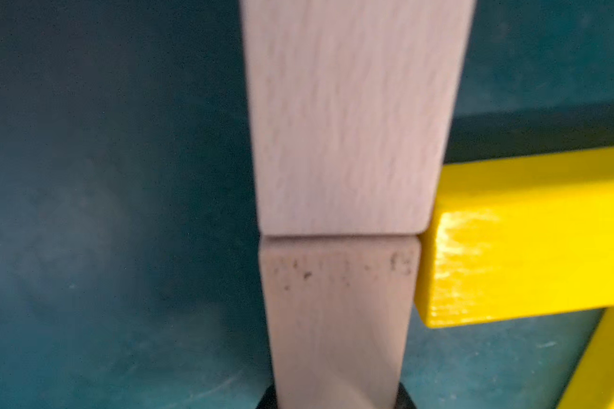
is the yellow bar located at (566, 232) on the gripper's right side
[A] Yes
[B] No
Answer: [A]
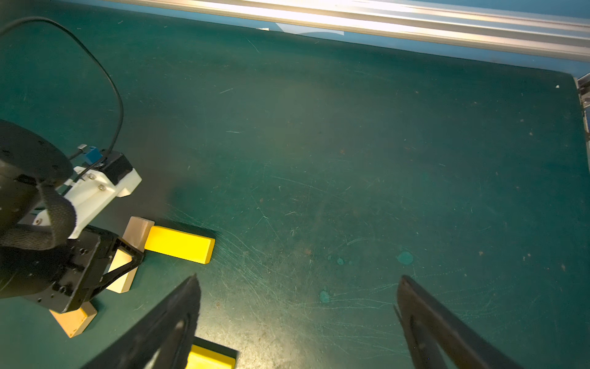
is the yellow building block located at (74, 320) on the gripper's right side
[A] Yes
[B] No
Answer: [B]
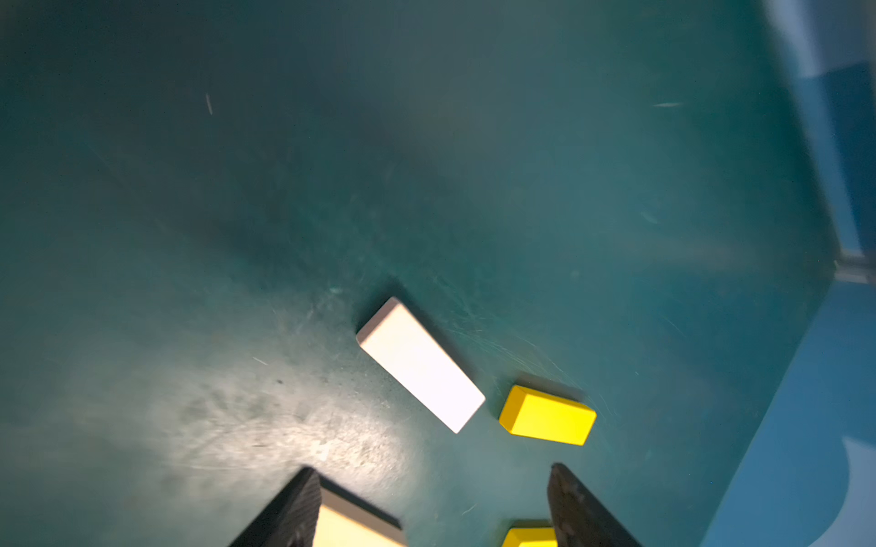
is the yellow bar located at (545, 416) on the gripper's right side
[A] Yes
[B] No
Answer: [A]
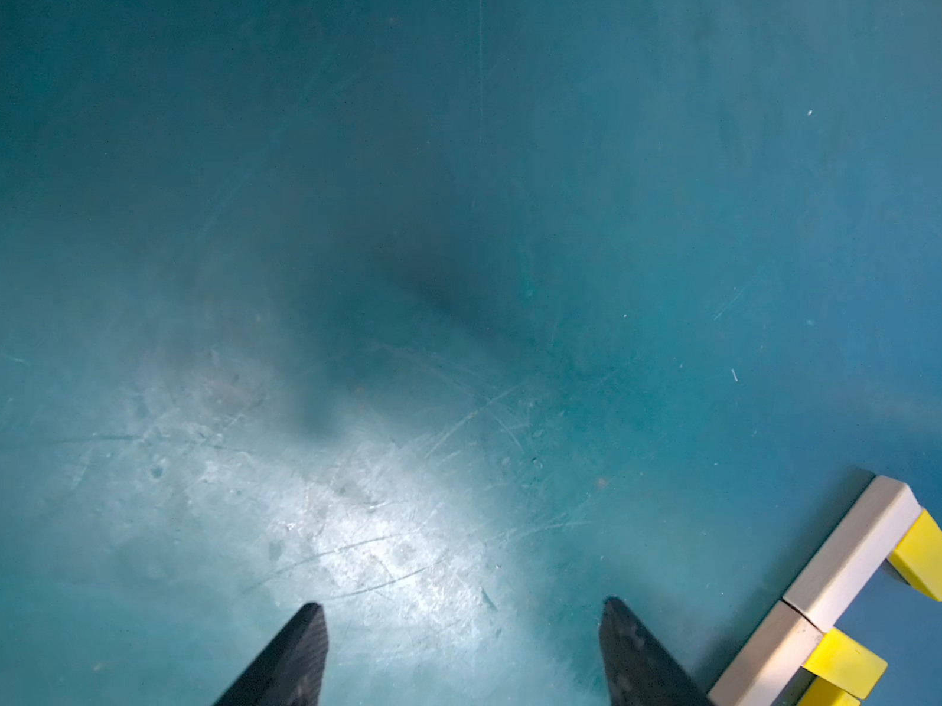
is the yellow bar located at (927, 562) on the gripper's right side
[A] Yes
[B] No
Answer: [A]
